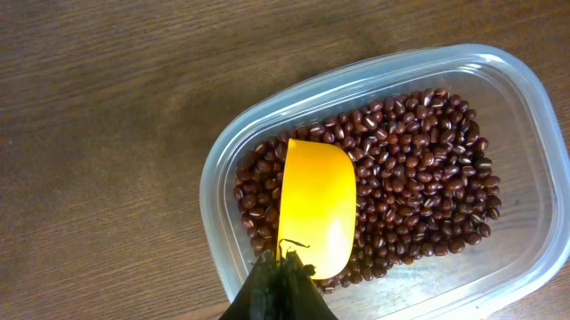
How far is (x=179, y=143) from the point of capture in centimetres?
18.7

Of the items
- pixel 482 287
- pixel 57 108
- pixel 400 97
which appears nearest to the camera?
pixel 400 97

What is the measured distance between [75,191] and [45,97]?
0.062 m

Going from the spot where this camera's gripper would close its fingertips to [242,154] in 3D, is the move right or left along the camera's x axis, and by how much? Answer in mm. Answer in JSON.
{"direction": "left", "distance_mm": 18}

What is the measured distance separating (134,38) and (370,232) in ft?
0.620

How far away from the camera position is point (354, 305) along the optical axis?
0.195 metres

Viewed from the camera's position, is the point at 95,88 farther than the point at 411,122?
Yes

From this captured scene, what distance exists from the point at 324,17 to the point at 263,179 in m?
0.123

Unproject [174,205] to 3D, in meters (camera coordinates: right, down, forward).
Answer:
(-0.070, 0.030, 0.186)

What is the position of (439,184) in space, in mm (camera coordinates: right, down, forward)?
(88, 14, 161)

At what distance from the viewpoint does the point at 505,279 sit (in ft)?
0.670

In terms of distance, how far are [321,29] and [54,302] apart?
24.5 cm

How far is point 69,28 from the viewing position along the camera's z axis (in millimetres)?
182

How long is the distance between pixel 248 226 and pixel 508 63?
0.453 feet

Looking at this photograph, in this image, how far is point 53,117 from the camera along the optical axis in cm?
18.1

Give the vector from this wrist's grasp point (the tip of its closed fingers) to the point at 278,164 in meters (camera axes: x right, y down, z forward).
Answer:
(-0.002, -0.033, 0.050)

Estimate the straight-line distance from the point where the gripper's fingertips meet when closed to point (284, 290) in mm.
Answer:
19

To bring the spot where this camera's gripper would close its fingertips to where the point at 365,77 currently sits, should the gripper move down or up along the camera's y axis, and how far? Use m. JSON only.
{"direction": "up", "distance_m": 0.070}

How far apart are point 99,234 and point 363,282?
0.176 metres

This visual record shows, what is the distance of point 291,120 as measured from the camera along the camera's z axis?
13.0 cm

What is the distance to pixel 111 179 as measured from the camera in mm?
183

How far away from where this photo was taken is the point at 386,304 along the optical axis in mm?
197

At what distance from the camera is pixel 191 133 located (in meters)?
0.187

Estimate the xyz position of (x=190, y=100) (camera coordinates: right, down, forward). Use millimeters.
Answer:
(-60, -39, 187)

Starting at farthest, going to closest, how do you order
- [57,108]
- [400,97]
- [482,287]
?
[482,287] → [57,108] → [400,97]

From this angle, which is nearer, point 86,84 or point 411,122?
point 411,122

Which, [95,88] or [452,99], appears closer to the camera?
[452,99]
